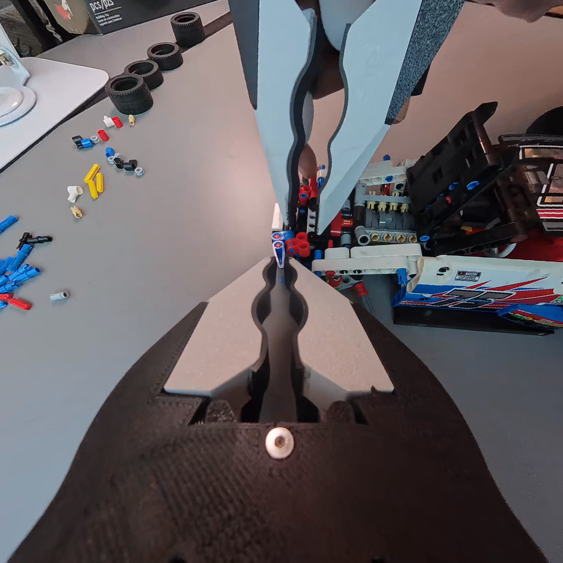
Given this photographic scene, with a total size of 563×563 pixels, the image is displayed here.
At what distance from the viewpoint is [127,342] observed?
16.2cm

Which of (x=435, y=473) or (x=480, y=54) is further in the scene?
(x=480, y=54)

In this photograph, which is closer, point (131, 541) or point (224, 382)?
point (131, 541)

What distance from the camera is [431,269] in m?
0.130

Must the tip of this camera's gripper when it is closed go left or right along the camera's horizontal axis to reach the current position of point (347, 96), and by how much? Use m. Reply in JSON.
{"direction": "right", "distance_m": 0.030}

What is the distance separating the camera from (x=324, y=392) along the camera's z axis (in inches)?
2.66

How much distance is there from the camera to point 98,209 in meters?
0.214

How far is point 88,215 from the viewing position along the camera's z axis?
8.31 inches

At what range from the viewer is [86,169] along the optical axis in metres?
0.237

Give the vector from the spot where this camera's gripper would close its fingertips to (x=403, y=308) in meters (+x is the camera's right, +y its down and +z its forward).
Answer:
(0.083, 0.033, 0.008)

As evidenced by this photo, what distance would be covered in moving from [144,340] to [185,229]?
3.75 inches

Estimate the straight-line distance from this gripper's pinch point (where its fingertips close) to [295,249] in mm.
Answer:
11

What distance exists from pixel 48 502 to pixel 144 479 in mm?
150

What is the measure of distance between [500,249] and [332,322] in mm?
116

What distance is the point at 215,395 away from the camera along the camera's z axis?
64 mm

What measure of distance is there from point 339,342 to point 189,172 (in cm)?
22.8

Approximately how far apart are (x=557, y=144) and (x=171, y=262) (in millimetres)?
256

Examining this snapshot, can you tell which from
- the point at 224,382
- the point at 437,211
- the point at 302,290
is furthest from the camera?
the point at 437,211

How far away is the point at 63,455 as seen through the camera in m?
0.134

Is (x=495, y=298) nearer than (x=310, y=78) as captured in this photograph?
No

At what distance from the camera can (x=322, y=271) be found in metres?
0.146

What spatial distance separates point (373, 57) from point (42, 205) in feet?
0.935

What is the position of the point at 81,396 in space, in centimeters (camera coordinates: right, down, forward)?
(-12.5, 7.2, 14.8)

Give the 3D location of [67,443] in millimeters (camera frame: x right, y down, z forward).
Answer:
(-124, 94, 137)

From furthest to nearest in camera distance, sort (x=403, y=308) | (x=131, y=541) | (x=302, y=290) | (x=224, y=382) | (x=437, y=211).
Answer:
1. (x=403, y=308)
2. (x=437, y=211)
3. (x=302, y=290)
4. (x=224, y=382)
5. (x=131, y=541)

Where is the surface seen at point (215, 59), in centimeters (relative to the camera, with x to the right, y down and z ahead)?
(-9.1, -30.7, 32.6)

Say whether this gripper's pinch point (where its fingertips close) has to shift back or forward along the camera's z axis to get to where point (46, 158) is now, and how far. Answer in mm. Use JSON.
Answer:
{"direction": "forward", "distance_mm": 93}
